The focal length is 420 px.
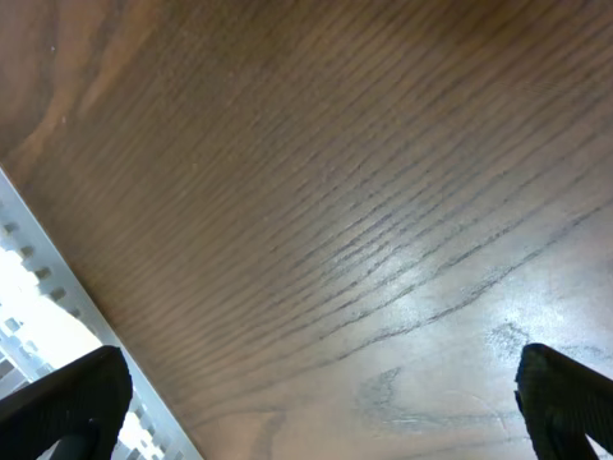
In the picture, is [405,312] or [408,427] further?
[408,427]

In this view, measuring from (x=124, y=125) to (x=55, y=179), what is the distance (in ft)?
0.182

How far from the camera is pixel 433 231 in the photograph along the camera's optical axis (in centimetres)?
16.2

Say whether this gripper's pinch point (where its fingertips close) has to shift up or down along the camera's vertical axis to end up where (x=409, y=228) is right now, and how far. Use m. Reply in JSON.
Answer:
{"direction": "up", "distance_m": 0.035}

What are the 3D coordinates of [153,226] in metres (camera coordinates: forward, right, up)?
(0.203, -0.074, 0.002)

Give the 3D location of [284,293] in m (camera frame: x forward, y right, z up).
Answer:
(0.195, -0.010, -0.030)

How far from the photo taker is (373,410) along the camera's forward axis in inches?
8.22

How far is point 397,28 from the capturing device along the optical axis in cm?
13.7

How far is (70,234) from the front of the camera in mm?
222

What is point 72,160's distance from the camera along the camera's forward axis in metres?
0.201

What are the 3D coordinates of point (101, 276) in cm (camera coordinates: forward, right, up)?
(22.8, -11.2, -2.5)

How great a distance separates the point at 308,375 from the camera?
0.212 metres

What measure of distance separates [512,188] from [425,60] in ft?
0.180

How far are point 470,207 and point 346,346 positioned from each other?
0.290ft

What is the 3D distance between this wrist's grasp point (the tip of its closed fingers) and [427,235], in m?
0.088

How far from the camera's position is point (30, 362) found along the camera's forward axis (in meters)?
0.205

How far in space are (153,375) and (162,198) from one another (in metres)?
0.118

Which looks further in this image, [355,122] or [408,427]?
[408,427]

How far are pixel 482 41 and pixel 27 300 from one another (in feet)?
0.763

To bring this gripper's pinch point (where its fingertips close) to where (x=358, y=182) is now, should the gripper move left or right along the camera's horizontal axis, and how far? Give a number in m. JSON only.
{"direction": "right", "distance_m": 0.018}

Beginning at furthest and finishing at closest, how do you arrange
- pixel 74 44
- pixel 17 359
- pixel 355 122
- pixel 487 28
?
pixel 17 359, pixel 74 44, pixel 355 122, pixel 487 28

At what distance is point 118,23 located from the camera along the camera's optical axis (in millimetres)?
166

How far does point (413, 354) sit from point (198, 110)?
142 mm

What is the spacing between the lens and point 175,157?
183mm

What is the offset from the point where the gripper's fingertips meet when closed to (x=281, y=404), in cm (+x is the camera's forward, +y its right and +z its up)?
(13.2, -1.5, -6.1)

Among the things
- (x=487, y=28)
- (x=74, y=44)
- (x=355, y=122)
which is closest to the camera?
(x=487, y=28)

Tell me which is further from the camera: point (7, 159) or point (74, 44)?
point (7, 159)
